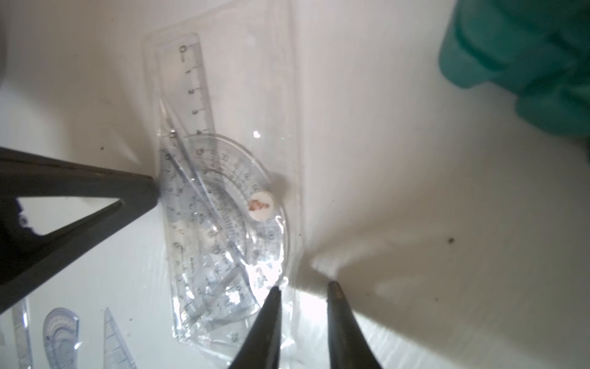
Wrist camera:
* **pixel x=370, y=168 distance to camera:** 87 millimetres
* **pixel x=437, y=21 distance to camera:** 73 millimetres
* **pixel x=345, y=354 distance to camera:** 62 millimetres
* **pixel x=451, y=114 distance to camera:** 75 millimetres
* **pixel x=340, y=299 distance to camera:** 84 millimetres
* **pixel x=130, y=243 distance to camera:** 139 millimetres
